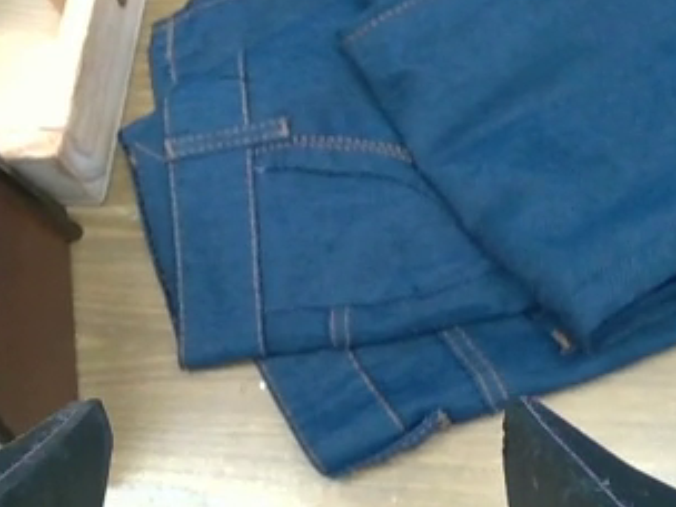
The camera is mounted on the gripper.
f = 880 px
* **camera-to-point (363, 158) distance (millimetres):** 419
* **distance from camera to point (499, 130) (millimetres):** 406
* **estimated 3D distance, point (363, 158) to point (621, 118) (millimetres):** 119
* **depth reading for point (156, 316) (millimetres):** 428
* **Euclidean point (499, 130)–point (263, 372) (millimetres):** 156
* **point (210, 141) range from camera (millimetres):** 422
